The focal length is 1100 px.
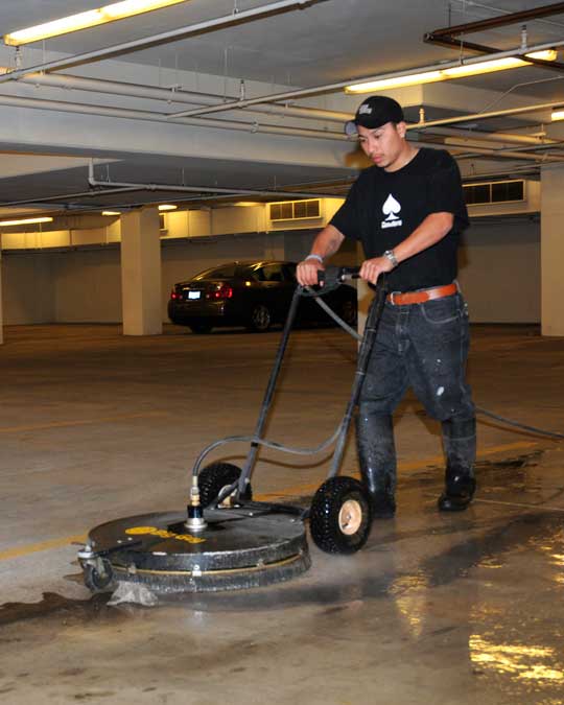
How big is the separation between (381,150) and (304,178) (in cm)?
1193

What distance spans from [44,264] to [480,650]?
3104 centimetres

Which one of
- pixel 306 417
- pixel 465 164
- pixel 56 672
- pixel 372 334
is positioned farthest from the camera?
pixel 465 164

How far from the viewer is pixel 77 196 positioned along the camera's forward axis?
59.5 feet

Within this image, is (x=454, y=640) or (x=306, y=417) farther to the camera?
(x=306, y=417)

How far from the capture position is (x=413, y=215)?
4.85 meters

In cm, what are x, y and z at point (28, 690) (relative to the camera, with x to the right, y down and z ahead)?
(-69, 92, 300)

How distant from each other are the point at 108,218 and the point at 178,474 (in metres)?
21.6

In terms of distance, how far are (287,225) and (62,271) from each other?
10.3 meters

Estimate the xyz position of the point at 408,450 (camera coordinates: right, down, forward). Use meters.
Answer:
(0.83, 0.64, 7.19)

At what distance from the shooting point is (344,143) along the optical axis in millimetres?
15164

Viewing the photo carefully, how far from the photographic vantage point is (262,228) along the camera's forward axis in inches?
1007

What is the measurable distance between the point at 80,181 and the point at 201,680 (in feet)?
44.6

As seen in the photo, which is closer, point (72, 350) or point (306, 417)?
point (306, 417)

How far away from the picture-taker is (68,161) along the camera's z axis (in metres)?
14.0

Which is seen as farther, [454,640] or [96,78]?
[96,78]

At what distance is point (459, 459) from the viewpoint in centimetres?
517

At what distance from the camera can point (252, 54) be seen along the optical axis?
11.2m

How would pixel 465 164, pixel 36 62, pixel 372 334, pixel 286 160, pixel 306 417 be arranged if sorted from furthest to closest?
pixel 465 164
pixel 286 160
pixel 36 62
pixel 306 417
pixel 372 334

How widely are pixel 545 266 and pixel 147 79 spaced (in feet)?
30.6

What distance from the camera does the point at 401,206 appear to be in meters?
4.88

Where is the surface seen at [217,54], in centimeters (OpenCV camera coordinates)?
(-65, -302, 1119)

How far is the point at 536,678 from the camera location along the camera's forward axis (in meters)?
3.03
